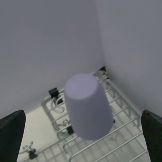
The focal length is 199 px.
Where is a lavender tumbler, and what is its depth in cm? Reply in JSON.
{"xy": [88, 106], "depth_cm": 28.7}
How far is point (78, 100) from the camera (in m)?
0.282
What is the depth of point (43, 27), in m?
0.596
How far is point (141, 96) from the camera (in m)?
0.636
